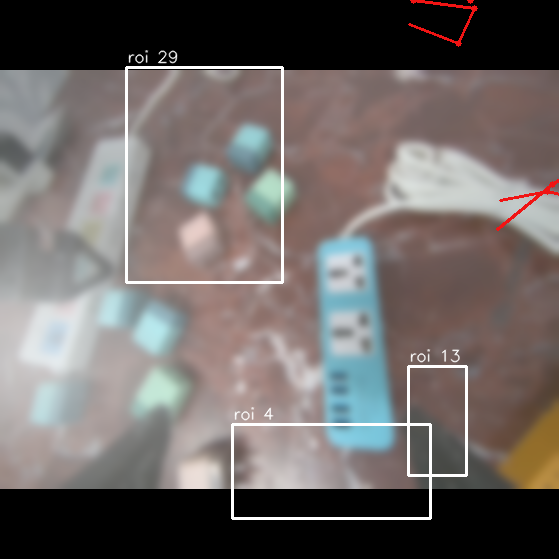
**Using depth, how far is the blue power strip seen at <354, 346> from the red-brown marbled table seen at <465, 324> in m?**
about 0.102 m

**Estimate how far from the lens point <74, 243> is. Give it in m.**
about 0.241 m

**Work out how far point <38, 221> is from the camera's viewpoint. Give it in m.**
about 0.404 m

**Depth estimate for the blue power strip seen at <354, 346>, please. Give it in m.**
about 0.191 m

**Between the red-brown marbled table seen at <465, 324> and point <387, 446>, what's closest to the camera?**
point <387, 446>

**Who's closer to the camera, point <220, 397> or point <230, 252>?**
point <220, 397>

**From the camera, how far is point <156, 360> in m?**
about 0.272 m

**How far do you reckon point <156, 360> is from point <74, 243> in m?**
about 0.140 m

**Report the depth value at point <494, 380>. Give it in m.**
about 0.185 m

